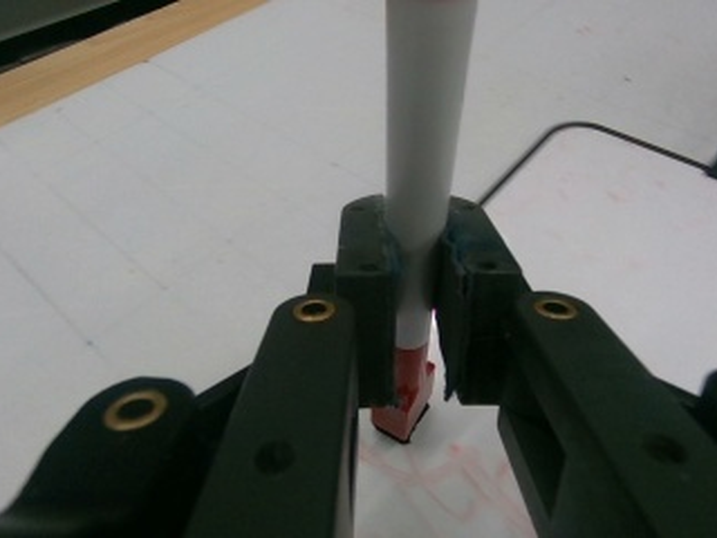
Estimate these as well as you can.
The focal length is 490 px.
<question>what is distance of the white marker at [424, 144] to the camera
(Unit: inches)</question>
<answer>3.2</answer>
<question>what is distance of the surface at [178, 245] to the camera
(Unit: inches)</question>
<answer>7.6</answer>
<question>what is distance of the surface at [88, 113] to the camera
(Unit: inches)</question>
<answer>10.1</answer>
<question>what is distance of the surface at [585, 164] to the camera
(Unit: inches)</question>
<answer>8.0</answer>
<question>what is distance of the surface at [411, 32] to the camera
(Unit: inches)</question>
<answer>2.7</answer>
